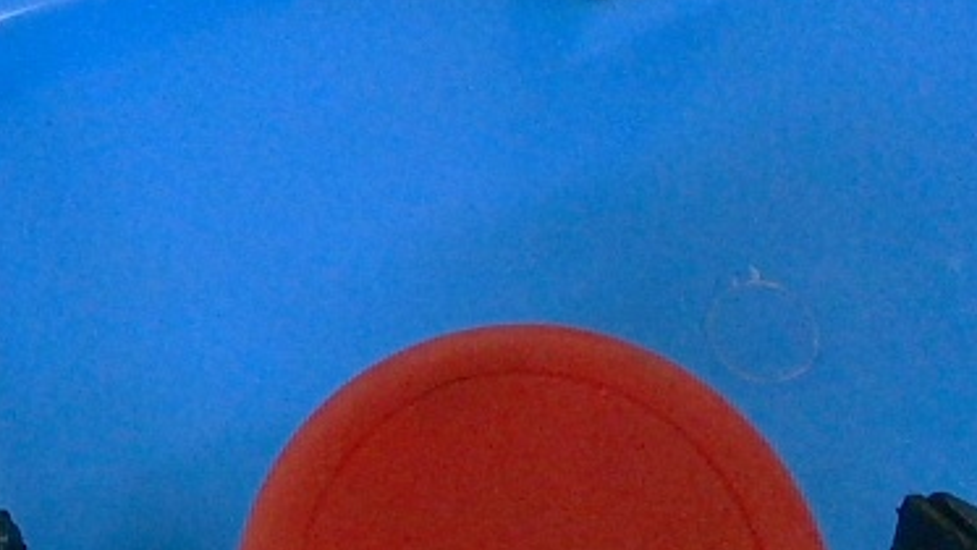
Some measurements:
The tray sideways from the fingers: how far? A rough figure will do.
Left: 5 centimetres.
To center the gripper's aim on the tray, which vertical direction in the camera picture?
Up.
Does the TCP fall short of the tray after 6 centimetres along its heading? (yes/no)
Yes.
